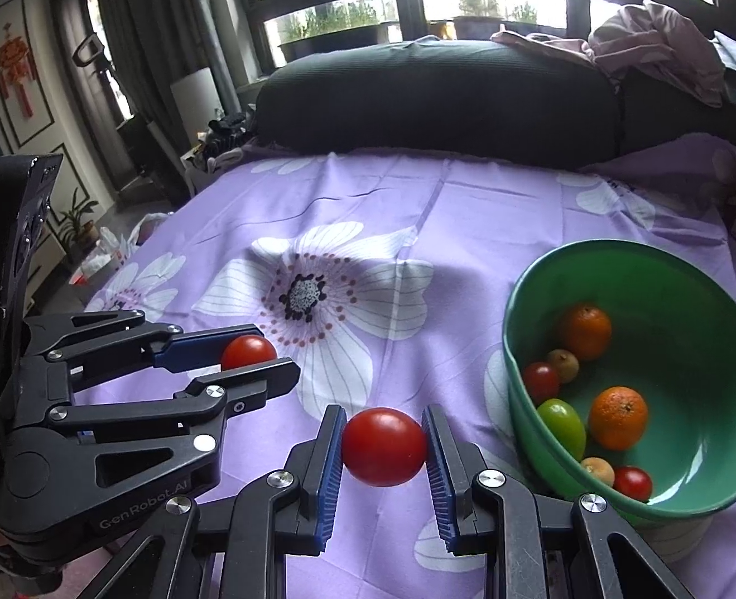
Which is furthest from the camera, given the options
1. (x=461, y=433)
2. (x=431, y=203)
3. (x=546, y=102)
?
(x=546, y=102)

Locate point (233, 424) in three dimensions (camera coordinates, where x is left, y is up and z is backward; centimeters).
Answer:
(10.4, -9.4, -23.8)

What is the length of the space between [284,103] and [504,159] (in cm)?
48.2

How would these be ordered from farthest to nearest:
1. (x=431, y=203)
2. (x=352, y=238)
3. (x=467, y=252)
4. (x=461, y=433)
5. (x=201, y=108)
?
1. (x=201, y=108)
2. (x=431, y=203)
3. (x=352, y=238)
4. (x=467, y=252)
5. (x=461, y=433)

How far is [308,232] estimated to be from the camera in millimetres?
377

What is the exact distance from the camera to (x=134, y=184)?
1.95 m

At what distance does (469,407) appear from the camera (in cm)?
19.5

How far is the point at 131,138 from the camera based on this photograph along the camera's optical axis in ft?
3.50

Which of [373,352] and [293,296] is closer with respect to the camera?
[373,352]

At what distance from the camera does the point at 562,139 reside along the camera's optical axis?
0.47 m

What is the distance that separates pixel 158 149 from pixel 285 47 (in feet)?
2.27

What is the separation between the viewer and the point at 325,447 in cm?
9.1

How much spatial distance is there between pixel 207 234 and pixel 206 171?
0.37m

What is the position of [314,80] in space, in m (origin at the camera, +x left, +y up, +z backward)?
(0.115, 0.462, -0.616)

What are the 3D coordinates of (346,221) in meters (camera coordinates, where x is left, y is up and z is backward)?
(0.026, 0.094, -0.410)

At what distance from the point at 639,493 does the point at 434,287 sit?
0.724 feet

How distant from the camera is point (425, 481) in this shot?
178 mm

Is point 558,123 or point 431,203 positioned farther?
point 558,123

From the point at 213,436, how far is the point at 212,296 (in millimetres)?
254

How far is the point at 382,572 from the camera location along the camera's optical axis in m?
0.14

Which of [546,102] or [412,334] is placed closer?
[412,334]

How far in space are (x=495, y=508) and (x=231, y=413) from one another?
9.9 centimetres

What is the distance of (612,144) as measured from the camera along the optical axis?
1.412ft
